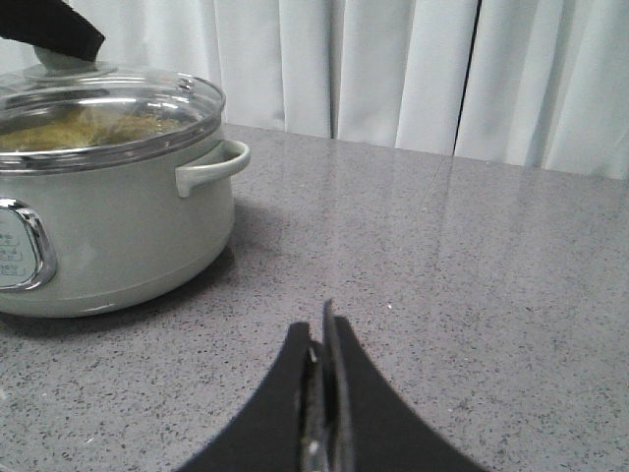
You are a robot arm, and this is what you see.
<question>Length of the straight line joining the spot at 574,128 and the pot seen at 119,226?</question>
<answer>~61.8 cm.</answer>
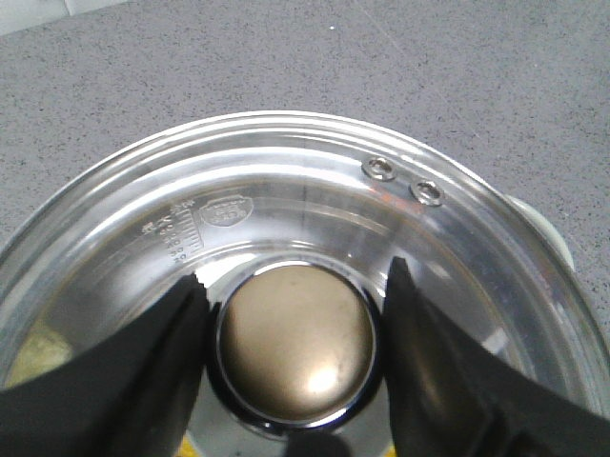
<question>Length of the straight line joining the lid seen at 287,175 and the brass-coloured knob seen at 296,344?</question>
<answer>~7.1 cm.</answer>
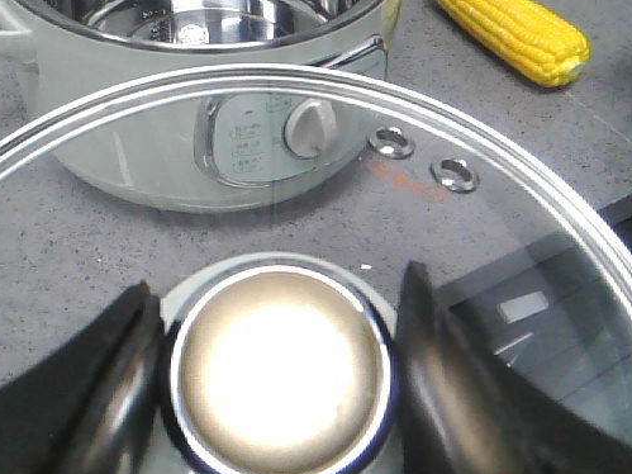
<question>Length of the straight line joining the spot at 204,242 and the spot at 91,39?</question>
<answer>~14.1 cm.</answer>
